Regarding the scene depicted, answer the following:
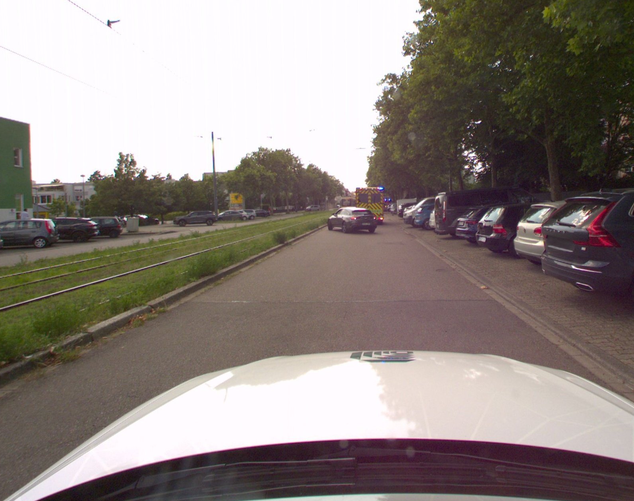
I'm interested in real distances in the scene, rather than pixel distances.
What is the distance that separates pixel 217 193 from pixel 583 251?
196ft

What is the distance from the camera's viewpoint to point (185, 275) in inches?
336

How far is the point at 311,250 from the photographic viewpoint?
44.5 ft

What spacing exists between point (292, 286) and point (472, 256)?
5.46 m

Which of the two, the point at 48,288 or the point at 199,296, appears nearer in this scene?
the point at 199,296

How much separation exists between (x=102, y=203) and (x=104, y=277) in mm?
36768

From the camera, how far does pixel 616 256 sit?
4322 mm

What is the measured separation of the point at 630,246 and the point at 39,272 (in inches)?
509

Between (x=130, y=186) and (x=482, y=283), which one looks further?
(x=130, y=186)

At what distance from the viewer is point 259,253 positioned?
39.7ft

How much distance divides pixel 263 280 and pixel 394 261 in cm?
384

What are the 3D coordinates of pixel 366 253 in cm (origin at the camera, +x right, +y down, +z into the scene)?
(165, 9, 1232)

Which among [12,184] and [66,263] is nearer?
[66,263]

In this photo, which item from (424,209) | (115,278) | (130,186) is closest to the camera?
(115,278)

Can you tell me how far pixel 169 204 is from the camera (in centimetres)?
5050

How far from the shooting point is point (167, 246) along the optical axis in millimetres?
17209

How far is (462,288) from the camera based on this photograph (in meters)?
6.91

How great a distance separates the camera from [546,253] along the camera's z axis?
5.60 metres

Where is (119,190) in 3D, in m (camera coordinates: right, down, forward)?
(-19.84, -6.31, 42.95)

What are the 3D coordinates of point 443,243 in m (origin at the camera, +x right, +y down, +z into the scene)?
(4.91, -0.23, 14.33)

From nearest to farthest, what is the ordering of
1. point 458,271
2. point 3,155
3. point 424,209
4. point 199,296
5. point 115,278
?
1. point 199,296
2. point 458,271
3. point 115,278
4. point 424,209
5. point 3,155

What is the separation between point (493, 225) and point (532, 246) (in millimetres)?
2448

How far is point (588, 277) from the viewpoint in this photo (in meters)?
4.51
